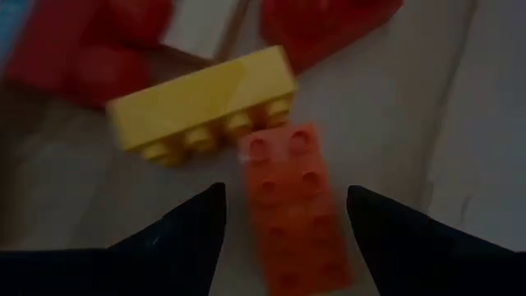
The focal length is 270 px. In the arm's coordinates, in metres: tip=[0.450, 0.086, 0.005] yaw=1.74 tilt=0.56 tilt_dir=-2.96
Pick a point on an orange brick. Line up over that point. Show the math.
Orange brick: at (287, 197)
Where the gripper would land: (291, 193)
Gap right in the image: about -0.002 m
Gap up in the image: about -0.003 m
Image right, in the arm's axes = (cos(yaw), sin(yaw)) = (cos(1.74), sin(1.74)) = (-0.168, 0.986)
Image up, in the arm's axes = (-sin(yaw), cos(yaw)) = (-0.986, -0.168)
Move = gap right * image right + gap up * image up = -0.002 * (-0.168, 0.986) + (-0.003) * (-0.986, -0.168) = (0.003, -0.001) m
Target = tip + move = (0.450, 0.086) + (0.003, -0.001) = (0.453, 0.085) m
Distance to move = sqrt(0.003^2 + (-0.001)^2) = 0.003 m
Lined up to begin with (within 0.02 m)? 0.003 < 0.02, so yes
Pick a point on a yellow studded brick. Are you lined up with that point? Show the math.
Yellow studded brick: at (205, 98)
Where the gripper would land: (291, 193)
Gap right in the image: about -0.031 m
Gap up in the image: about 0.031 m
Image right, in the arm's axes = (cos(yaw), sin(yaw)) = (cos(1.74), sin(1.74)) = (-0.168, 0.986)
Image up, in the arm's axes = (-sin(yaw), cos(yaw)) = (-0.986, -0.168)
Move = gap right * image right + gap up * image up = -0.031 * (-0.168, 0.986) + 0.031 * (-0.986, -0.168) = (-0.025, -0.036) m
Target = tip + move = (0.450, 0.086) + (-0.025, -0.036) = (0.425, 0.050) m
Distance to move = sqrt((-0.025)^2 + (-0.036)^2) = 0.044 m
Lined up (within 0.02 m)? 0.044 >= 0.02, so no
